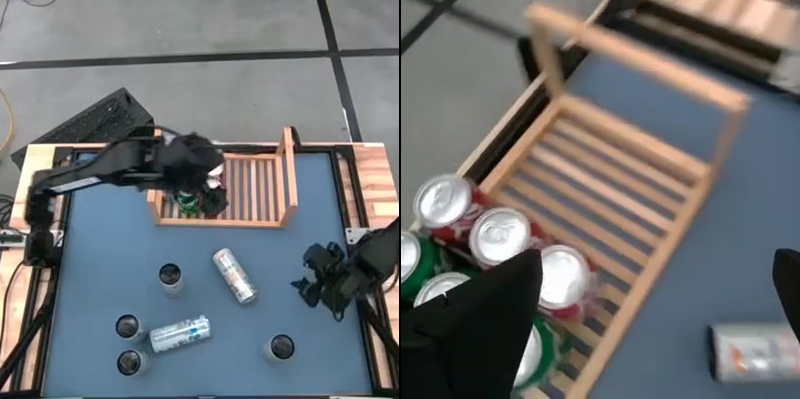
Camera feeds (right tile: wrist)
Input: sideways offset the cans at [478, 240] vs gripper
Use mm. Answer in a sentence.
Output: Lining my fingers up with the cans at [478, 240] takes a sideways move of 143 mm to the left.
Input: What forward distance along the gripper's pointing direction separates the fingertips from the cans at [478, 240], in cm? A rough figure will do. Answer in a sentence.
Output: The fingertips would draw level with the cans at [478, 240] after a forward move of 20 cm.
